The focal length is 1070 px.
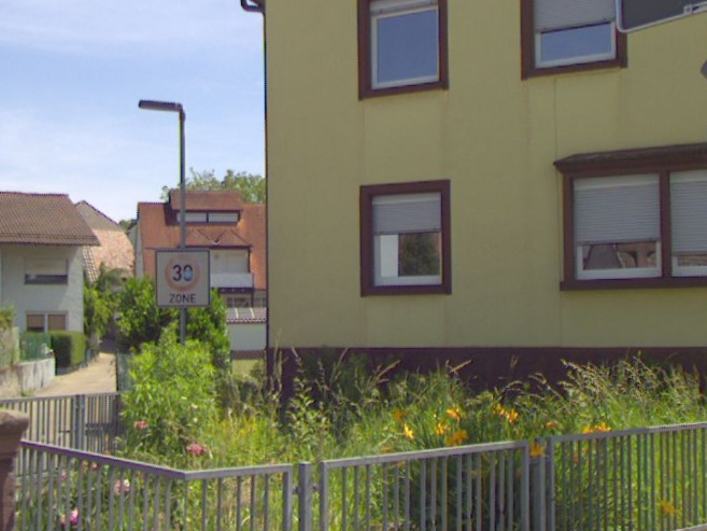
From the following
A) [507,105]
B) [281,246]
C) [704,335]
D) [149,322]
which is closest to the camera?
[704,335]

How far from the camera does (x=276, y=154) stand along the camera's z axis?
54.9 ft

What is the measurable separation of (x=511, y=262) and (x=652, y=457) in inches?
339

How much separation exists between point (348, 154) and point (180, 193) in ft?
211

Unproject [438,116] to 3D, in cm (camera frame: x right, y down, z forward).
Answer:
(118, -205, 1580)

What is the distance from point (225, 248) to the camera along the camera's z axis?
76.3 meters

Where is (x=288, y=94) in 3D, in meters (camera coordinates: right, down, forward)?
(-1.03, -2.54, 16.69)

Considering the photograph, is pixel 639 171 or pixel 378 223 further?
pixel 378 223

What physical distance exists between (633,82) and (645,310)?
9.52ft

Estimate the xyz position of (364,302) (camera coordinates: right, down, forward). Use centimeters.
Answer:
(13, 53, 1610)

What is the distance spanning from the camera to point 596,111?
1497cm

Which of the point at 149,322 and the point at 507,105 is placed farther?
the point at 149,322

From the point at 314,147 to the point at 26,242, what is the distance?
43550mm

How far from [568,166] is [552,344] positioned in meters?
2.30

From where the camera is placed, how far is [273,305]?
16.6m

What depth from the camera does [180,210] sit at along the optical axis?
78.4 m

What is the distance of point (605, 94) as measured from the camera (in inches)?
587

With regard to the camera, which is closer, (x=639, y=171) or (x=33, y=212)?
(x=639, y=171)

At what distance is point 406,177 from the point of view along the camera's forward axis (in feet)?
52.3

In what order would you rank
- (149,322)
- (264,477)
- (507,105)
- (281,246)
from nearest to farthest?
(264,477) < (507,105) < (281,246) < (149,322)

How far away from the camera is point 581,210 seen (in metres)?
15.0

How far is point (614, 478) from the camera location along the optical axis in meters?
6.38

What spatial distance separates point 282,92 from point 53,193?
154ft
